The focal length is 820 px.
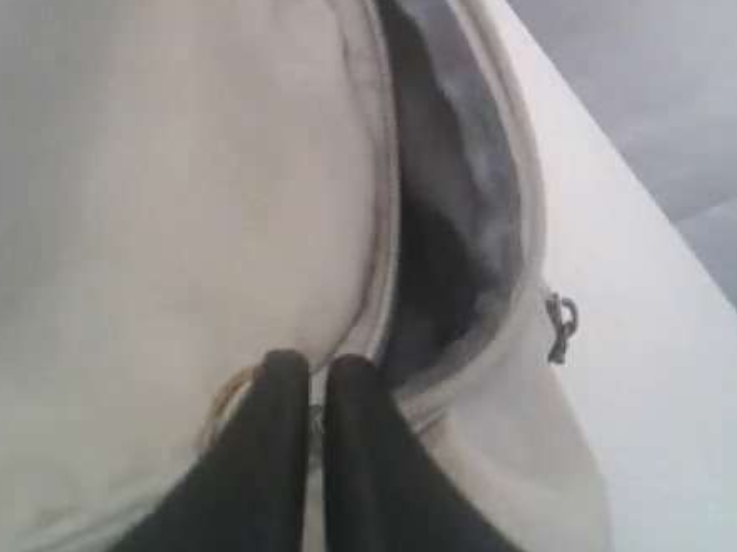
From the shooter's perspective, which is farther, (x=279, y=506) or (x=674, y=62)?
(x=674, y=62)

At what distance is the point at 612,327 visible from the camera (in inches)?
18.62

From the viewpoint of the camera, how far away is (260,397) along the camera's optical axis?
4.01 inches

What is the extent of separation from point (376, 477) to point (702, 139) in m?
0.544

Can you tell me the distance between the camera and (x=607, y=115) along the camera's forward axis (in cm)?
60.1

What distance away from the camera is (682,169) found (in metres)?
0.590

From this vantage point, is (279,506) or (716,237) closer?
(279,506)

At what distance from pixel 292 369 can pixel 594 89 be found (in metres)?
0.534

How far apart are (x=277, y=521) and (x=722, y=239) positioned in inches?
23.16

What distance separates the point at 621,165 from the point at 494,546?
475mm

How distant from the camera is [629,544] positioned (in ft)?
1.423

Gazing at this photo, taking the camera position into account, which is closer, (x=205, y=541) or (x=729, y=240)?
(x=205, y=541)

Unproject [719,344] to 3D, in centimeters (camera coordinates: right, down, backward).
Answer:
(20.9, 4.0, -51.6)

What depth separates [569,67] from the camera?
596mm

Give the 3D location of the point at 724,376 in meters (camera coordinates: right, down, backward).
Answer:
(0.209, 0.057, -0.509)

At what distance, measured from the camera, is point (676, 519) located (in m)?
0.455

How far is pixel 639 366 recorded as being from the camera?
1.556ft

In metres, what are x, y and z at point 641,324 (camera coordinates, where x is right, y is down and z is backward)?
(0.154, 0.027, -0.485)

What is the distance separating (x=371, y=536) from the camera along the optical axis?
0.250 ft

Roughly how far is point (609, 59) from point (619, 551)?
322 millimetres
